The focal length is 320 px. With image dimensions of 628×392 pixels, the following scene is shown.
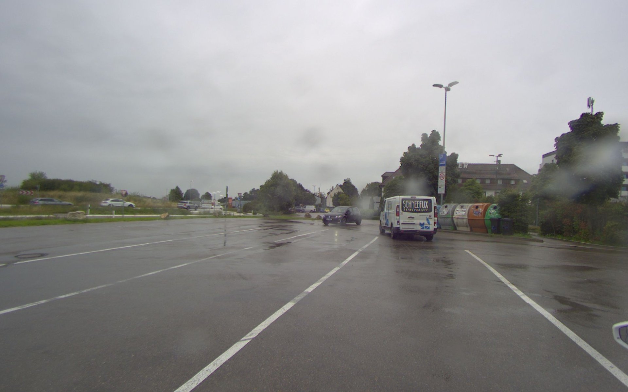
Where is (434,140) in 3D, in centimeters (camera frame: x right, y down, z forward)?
(1011, -473, 2762)

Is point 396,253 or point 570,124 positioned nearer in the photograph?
point 396,253

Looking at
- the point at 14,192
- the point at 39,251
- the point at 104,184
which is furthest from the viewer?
the point at 104,184

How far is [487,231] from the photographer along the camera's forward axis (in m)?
17.8

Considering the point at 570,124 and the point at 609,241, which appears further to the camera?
the point at 570,124

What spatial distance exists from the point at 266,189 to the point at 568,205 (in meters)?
29.2

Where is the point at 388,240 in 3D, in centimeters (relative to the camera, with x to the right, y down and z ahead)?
(313, 175, 1392)

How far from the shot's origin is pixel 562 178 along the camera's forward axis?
61.5 feet

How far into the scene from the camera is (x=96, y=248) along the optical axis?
9.47 meters

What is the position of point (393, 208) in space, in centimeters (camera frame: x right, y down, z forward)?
(342, 42, 1430)

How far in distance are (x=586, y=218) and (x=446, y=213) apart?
702 centimetres

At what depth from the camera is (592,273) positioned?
24.3 feet

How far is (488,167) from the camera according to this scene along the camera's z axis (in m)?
70.9

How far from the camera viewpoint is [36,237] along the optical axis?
11088mm

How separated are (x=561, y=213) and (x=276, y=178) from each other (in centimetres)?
2727

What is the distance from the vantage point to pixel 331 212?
24.6 metres

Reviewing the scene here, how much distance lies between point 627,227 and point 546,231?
7126 millimetres

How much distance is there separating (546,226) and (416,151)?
34.8 ft

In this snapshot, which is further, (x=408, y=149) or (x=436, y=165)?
(x=408, y=149)

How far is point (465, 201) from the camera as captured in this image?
68.3 feet

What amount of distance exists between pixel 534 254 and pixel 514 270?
8652mm

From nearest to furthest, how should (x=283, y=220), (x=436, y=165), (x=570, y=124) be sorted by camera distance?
(x=570, y=124) < (x=436, y=165) < (x=283, y=220)

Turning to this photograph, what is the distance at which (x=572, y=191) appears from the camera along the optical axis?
19213mm
